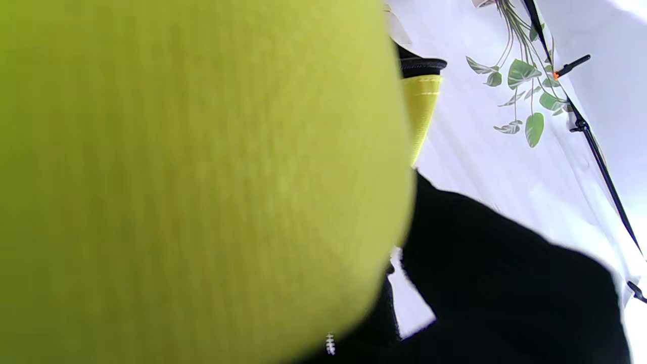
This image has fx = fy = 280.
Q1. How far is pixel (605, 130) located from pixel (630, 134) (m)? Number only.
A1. 0.05

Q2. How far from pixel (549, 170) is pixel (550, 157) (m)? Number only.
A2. 0.04

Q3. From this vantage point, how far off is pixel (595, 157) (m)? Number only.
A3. 0.83

